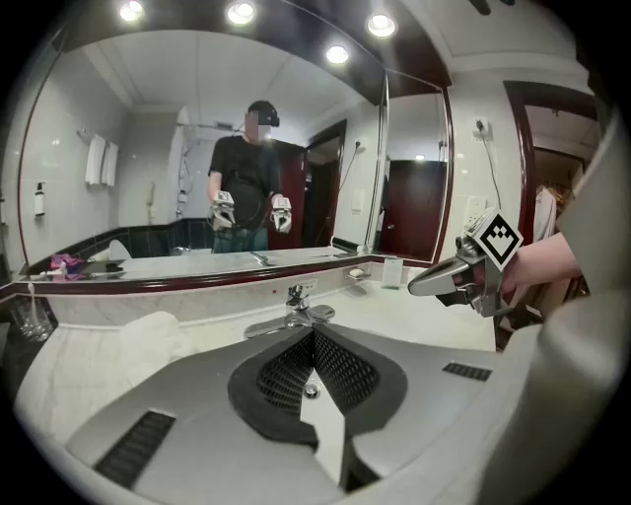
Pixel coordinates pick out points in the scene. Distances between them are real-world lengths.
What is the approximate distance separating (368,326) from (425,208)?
30.16 inches

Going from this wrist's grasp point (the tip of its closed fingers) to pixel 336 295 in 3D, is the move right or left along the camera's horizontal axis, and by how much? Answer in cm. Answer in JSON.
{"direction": "right", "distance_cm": 8.6}

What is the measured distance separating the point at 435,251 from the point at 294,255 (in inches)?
32.36

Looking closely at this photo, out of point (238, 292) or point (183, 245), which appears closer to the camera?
point (238, 292)

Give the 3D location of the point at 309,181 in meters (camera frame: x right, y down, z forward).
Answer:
(-0.042, -0.868, 1.762)

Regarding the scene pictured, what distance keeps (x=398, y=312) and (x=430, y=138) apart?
97.6 cm

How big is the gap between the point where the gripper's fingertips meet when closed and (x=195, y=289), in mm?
351

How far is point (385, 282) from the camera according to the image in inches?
25.21

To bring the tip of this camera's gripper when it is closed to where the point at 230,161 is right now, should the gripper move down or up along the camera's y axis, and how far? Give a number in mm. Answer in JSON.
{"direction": "up", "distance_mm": 610}

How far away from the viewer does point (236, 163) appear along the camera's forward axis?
0.787 metres

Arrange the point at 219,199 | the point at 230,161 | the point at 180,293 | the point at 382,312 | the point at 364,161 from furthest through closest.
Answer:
the point at 364,161 > the point at 230,161 > the point at 219,199 > the point at 382,312 > the point at 180,293

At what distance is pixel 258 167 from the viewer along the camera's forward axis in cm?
86.9

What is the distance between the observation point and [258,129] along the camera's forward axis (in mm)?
753

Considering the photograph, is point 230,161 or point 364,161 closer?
point 230,161

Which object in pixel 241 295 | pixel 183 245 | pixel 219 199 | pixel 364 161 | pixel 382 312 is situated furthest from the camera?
pixel 183 245

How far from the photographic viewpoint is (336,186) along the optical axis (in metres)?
1.245

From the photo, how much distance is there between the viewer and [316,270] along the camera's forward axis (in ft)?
1.653

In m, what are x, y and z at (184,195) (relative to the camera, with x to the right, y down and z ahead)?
(-1.656, -0.718, 1.509)

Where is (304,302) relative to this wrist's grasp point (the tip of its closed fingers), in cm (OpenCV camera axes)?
(-2.8, 7.3, 24.3)

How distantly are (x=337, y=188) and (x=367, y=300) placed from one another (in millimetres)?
1013

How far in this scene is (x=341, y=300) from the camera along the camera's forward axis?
1.733 feet

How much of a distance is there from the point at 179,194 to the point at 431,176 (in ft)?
8.328

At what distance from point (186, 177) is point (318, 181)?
169.9cm

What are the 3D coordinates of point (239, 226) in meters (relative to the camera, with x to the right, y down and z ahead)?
(-0.486, -0.163, 0.918)

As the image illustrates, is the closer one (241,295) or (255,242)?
(241,295)

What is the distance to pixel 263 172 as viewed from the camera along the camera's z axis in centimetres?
89.9

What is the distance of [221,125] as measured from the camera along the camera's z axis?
133.6 centimetres
